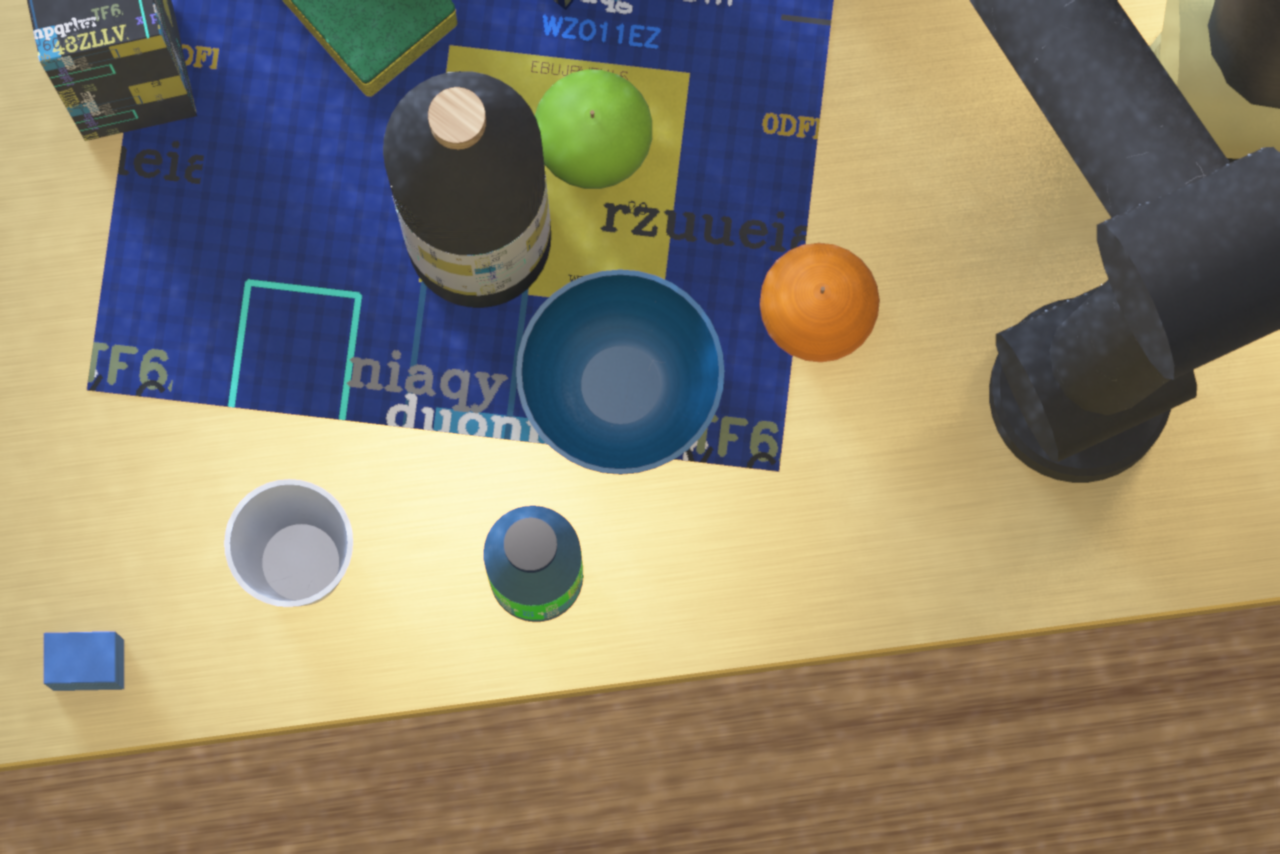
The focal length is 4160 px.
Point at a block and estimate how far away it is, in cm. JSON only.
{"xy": [84, 661], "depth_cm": 243.7}
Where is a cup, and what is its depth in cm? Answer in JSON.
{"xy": [289, 543], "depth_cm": 248.8}
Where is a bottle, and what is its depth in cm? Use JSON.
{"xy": [469, 188], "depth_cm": 225.9}
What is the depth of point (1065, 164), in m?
2.530
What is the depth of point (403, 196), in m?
2.284
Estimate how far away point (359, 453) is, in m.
2.501
